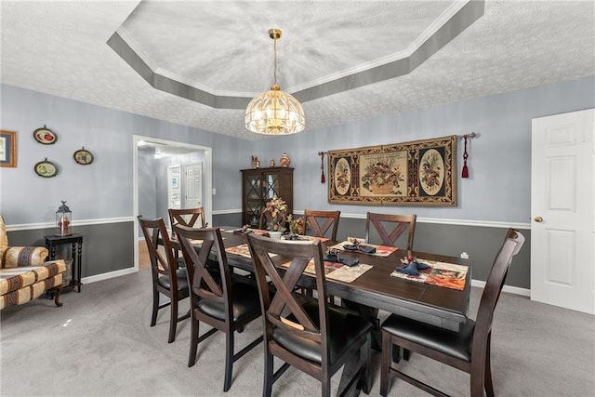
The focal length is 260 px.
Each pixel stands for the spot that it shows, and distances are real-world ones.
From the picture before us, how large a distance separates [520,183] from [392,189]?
4.76ft

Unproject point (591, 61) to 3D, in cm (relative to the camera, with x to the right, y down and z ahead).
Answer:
(270, -126, 237)

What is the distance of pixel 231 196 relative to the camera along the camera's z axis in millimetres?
5371

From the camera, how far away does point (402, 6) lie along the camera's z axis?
192cm

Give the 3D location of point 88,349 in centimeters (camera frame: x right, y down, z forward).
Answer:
(-162, 117, 200)

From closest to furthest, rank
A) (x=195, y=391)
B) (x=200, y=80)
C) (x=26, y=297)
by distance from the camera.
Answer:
(x=195, y=391) < (x=26, y=297) < (x=200, y=80)

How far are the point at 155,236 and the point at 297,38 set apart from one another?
2.12 meters

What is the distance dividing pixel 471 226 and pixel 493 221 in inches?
9.1

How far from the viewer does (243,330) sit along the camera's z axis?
228 centimetres

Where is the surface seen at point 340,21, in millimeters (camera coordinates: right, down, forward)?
(353, -1443, 2104)

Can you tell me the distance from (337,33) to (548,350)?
3061 mm

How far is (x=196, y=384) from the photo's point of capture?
1645 millimetres

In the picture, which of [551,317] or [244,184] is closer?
[551,317]

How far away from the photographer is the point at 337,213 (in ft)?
9.28

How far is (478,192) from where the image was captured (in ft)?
10.7

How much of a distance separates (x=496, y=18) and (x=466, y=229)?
94.7 inches

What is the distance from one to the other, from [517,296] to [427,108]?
256cm

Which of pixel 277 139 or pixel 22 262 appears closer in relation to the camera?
pixel 22 262

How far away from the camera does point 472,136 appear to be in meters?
3.24

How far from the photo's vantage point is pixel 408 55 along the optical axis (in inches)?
102

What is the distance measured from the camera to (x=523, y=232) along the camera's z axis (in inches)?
119

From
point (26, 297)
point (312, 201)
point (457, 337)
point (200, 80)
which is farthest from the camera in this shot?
point (312, 201)

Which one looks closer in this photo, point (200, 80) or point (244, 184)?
point (200, 80)
